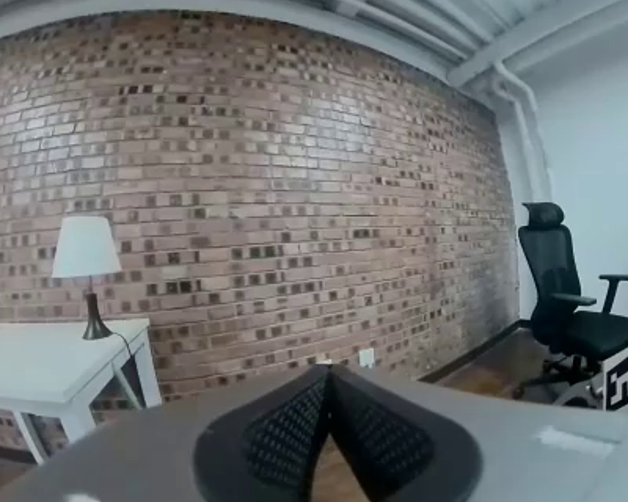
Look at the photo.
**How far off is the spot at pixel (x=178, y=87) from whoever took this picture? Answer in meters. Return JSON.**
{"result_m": 0.889}

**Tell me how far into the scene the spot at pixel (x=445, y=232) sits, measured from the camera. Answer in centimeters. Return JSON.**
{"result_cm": 149.1}

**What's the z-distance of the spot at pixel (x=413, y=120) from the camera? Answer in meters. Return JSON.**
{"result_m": 1.437}

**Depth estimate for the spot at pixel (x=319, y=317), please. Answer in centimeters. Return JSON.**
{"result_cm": 111.3}

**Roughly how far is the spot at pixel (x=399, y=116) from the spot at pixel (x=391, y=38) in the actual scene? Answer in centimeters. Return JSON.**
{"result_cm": 80.5}

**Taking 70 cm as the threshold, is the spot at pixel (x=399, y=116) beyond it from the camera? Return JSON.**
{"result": true}

